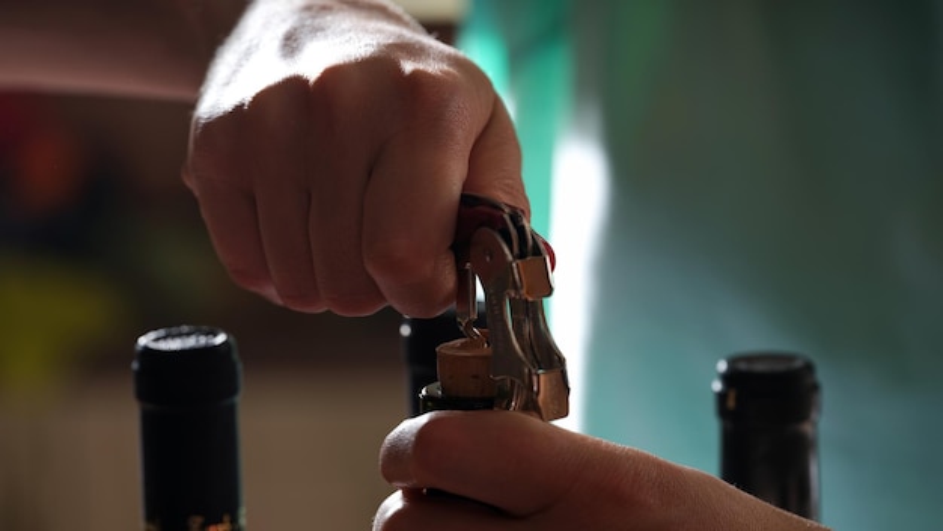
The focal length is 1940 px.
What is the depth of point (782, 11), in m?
0.955
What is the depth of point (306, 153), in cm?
62.4
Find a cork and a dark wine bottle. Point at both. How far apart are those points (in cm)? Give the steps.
Cork: at (466, 368), depth: about 55.0 cm
Dark wine bottle: at (770, 429), depth: about 70.4 cm
Difference across the image: about 11.4 cm
Depth difference = 70.4 - 55.0 = 15.4 cm
Total distance = sqrt(difference across the image^2 + depth difference^2) = sqrt(11.4^2 + 15.4^2) = 19.2 cm
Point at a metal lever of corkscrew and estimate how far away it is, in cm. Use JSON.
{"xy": [512, 306], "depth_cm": 54.6}
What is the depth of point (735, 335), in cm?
95.6
